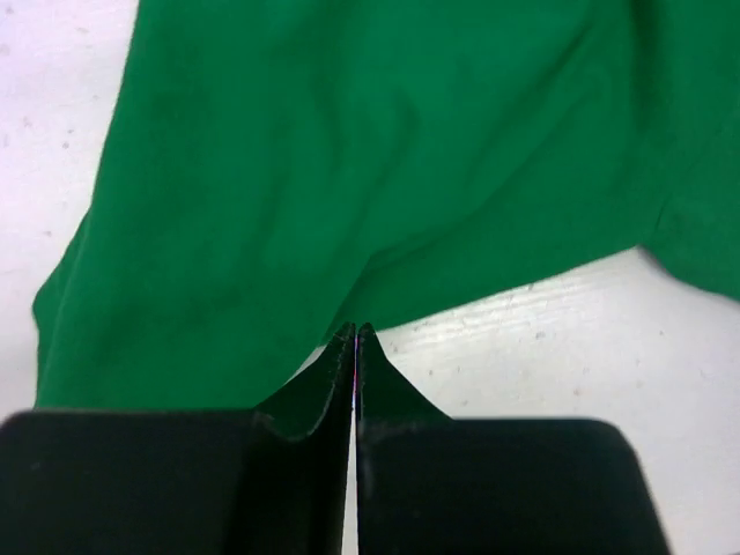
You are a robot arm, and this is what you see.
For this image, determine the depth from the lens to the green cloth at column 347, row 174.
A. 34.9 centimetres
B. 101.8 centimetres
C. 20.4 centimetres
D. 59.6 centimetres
C

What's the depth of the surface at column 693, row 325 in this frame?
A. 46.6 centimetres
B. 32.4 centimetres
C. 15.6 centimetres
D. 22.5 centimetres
D

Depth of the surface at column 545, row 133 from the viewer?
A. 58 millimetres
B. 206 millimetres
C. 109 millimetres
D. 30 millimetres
B

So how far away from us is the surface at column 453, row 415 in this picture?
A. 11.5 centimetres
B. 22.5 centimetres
B

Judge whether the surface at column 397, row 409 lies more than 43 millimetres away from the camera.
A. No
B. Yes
B

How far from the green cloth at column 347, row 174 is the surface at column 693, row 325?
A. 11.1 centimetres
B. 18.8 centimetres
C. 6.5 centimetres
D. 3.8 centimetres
B

